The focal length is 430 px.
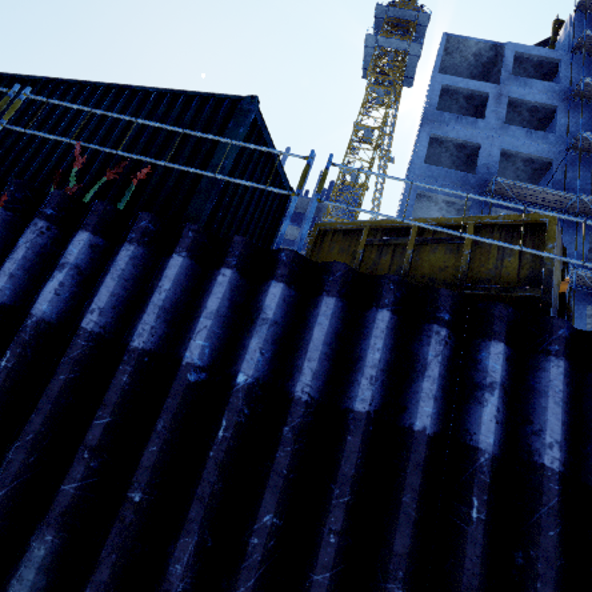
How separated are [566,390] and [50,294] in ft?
15.1

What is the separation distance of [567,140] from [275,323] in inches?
994

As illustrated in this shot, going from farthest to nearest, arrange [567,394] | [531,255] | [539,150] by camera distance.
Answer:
[539,150] → [531,255] → [567,394]

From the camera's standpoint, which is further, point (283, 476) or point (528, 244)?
point (528, 244)

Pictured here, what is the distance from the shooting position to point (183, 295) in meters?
4.12

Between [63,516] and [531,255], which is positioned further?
[531,255]

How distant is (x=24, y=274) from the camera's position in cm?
430

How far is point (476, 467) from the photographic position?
3353 mm

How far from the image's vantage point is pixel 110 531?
349cm

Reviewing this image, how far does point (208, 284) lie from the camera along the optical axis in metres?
4.11

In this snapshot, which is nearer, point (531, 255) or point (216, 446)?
point (216, 446)

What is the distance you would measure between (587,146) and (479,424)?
79.9 feet

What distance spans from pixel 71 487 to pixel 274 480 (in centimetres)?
154

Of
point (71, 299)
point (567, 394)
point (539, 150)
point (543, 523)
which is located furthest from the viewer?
point (539, 150)

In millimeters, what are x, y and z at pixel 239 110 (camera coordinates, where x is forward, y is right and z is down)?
(5945, -810, -2696)

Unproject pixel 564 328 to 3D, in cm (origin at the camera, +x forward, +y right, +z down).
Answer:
(360, 234, 28)

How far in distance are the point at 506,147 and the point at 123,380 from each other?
24.5 meters

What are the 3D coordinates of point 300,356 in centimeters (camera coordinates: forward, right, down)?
(379, 5, 50)

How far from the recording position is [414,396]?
3.60 m

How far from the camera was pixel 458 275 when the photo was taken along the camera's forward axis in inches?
210

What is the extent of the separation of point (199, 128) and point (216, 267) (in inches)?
113

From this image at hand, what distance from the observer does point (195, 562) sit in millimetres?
3403

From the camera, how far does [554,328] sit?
11.8 feet
